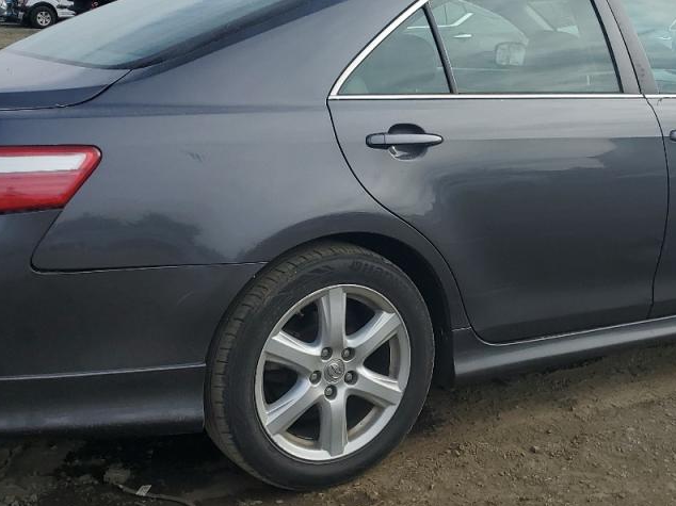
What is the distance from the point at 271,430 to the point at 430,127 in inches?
39.5

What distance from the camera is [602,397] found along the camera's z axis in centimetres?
378

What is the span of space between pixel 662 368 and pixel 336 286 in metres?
1.73

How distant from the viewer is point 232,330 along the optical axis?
2.86m

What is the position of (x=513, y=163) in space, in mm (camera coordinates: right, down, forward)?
(552, -282, 3228)

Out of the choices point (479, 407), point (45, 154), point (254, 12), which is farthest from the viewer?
point (479, 407)

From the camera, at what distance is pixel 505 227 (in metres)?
3.23

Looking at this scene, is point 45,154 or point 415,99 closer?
point 45,154

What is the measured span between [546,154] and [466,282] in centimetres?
50

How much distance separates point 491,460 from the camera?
10.8 feet

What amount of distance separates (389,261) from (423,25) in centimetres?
76

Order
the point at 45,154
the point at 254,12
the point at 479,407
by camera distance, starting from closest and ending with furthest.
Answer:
the point at 45,154
the point at 254,12
the point at 479,407

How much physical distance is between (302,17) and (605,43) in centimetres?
117

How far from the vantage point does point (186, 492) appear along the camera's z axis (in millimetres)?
3111

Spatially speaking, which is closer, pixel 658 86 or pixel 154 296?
pixel 154 296

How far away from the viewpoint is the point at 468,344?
3288 mm

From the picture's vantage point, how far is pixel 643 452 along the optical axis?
132 inches

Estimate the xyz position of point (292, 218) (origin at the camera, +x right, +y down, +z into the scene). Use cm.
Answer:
(-12, -9, 285)

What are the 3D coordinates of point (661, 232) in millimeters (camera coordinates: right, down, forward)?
(1126, -70, 3542)

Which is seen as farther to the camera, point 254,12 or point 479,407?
point 479,407

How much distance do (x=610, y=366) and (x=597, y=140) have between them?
1100 millimetres

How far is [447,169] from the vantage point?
311 cm

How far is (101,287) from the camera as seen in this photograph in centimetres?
269
